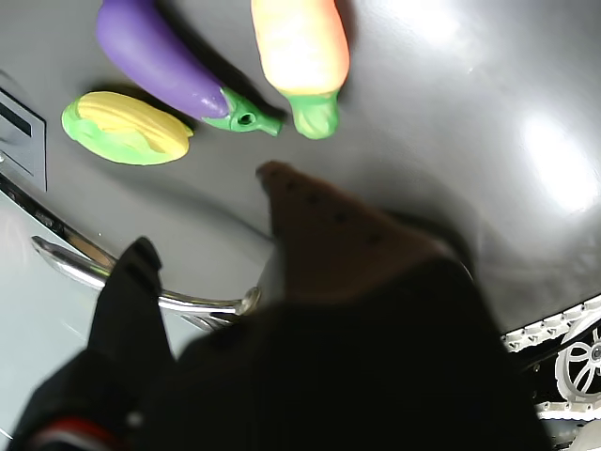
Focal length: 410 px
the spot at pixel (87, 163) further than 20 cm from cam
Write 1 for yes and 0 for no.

1

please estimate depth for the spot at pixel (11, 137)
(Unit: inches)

15.5

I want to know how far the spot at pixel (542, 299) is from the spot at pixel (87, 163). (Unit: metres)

0.477

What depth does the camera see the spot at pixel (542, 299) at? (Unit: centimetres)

31.3

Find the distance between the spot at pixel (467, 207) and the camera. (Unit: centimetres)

26.7

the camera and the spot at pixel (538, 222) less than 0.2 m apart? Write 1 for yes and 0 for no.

0

